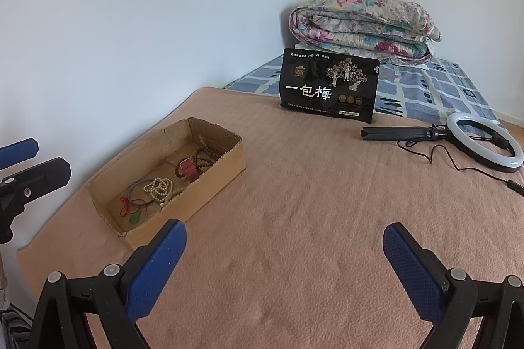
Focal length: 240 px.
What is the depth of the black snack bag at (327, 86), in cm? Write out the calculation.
Actual size: about 15.2 cm
Edges: (323, 115), (332, 52)
Size in pixels = sqrt((332 - 323)^2 + (115 - 52)^2) = 64 px
Depth = focal length * actual size / size in pixels = 240 * 15.2 / 64 = 57.0 cm
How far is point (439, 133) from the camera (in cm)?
46.5
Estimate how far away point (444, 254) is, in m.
0.252
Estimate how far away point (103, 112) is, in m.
0.436
